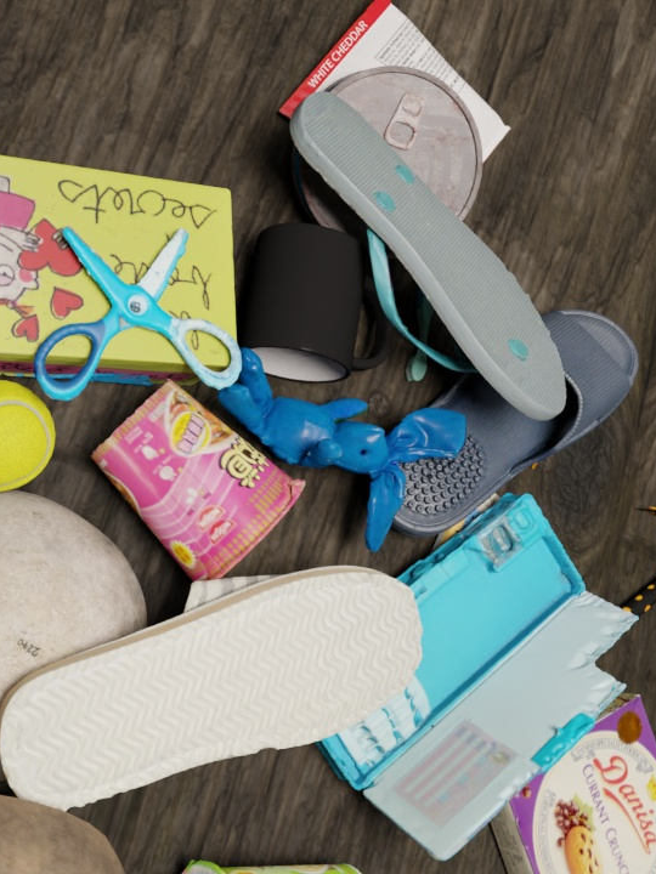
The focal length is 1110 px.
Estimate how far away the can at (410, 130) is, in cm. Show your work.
Edges: (292, 156), (483, 156)
True size ≈ 13.6 cm
Size in the image = 483 - 292 = 191 px
Depth = focal length * true size / size in the image = 1110 * 13.6 / 191 = 79.0 cm
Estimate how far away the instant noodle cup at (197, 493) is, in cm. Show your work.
Edges: (134, 411), (260, 542)
True size ≈ 11.5 cm
Size in the image = sqrt((260 - 134)^2 + (542 - 411)^2) = 182 px
Depth = focal length * true size / size in the image = 1110 * 11.5 / 182 = 70.1 cm
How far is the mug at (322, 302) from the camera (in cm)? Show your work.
Edges: (311, 223), (311, 382)
True size ≈ 10.9 cm
Size in the image = 382 - 223 = 159 px
Depth = focal length * true size / size in the image = 1110 * 10.9 / 159 = 76.1 cm
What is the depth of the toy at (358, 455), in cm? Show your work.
Edges: (242, 348), (406, 482)
True size ≈ 14.2 cm
Size in the image = sqrt((406 - 242)^2 + (482 - 348)^2) = 212 px
Depth = focal length * true size / size in the image = 1110 * 14.2 / 212 = 74.3 cm
